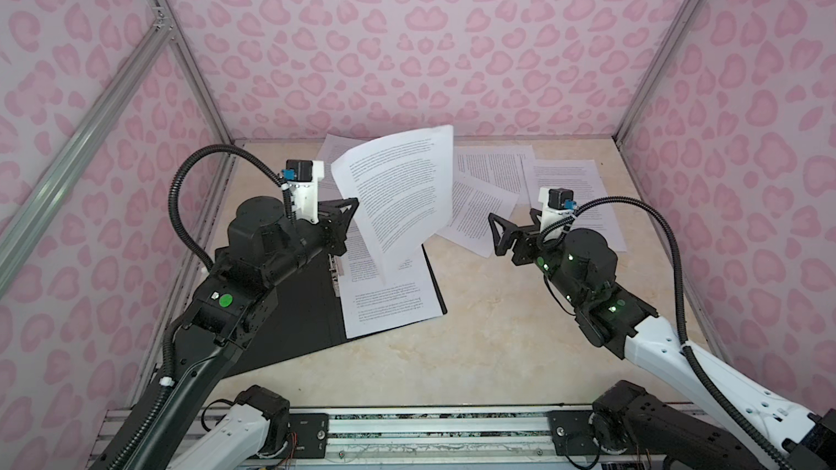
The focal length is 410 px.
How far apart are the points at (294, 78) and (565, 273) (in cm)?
83.5
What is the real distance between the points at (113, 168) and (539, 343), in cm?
93.1
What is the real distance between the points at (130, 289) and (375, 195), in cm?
57.6
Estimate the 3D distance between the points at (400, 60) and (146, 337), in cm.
87.3
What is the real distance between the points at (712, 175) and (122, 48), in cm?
129.2
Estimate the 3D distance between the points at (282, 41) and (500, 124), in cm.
65.6
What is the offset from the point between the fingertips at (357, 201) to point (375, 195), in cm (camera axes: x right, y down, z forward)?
2.9, -0.9, 2.9
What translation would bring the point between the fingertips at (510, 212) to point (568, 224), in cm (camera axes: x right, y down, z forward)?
5.6, 0.6, -13.5
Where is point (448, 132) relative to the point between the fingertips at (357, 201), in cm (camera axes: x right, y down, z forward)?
14.9, -11.1, -2.3
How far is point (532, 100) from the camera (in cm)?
117.5
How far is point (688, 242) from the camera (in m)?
1.007
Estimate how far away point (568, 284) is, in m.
0.632
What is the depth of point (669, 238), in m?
0.595
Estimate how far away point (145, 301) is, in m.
0.896
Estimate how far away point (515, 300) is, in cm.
92.1
